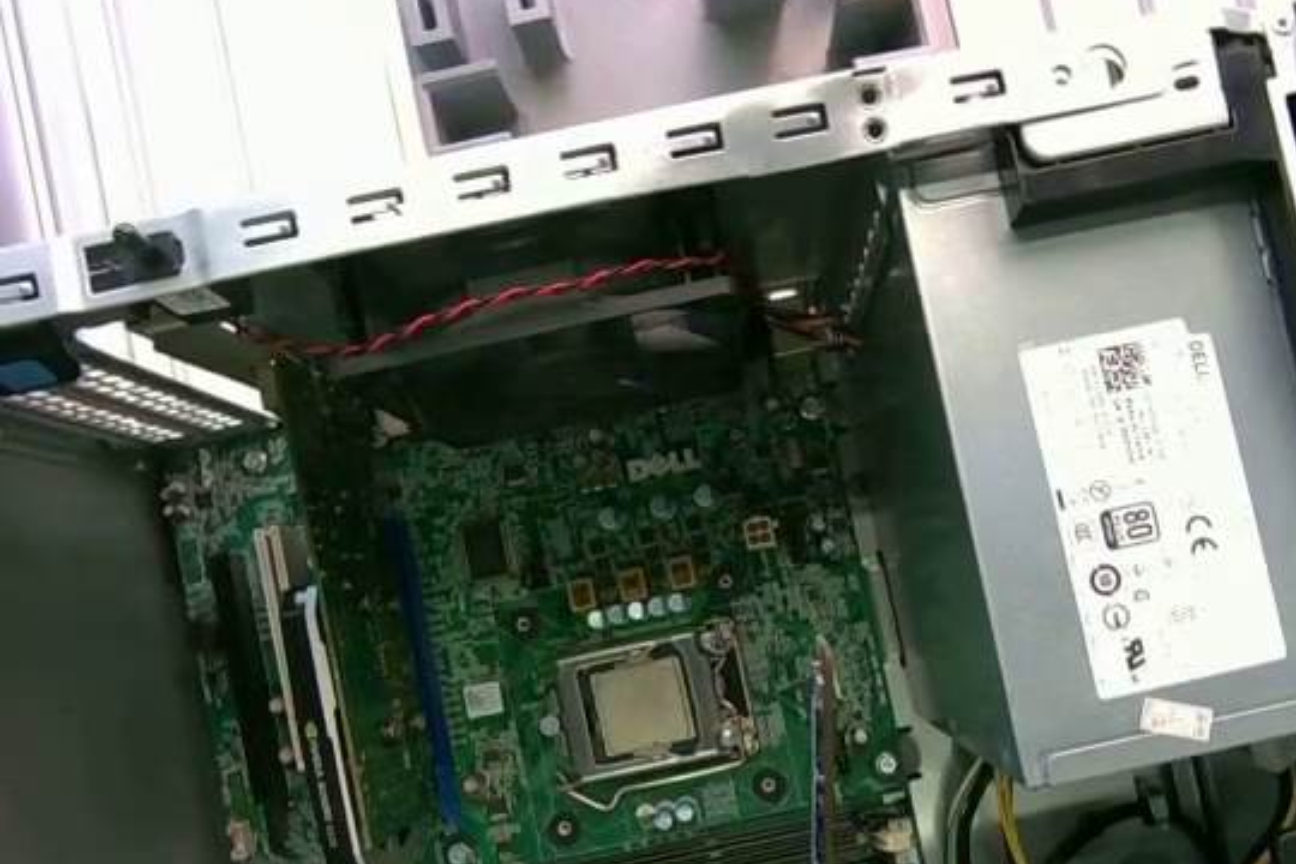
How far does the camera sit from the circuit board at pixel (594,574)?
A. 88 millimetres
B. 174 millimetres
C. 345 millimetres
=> C
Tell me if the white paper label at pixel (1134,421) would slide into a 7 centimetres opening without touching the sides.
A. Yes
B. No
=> A
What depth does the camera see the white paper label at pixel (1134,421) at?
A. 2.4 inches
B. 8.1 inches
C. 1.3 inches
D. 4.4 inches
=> B
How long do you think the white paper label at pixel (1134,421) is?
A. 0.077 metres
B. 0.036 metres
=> A
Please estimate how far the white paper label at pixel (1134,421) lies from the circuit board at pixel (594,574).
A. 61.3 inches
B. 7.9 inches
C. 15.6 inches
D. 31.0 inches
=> B
